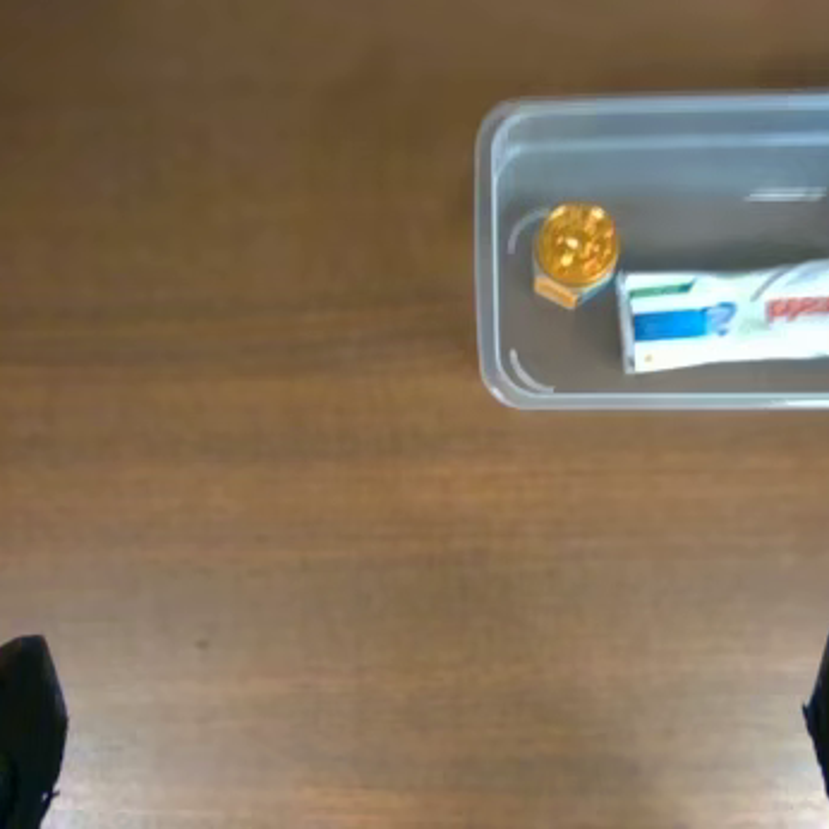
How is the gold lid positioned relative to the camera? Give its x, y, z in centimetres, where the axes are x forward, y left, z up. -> 38.0, -6.4, 7.8
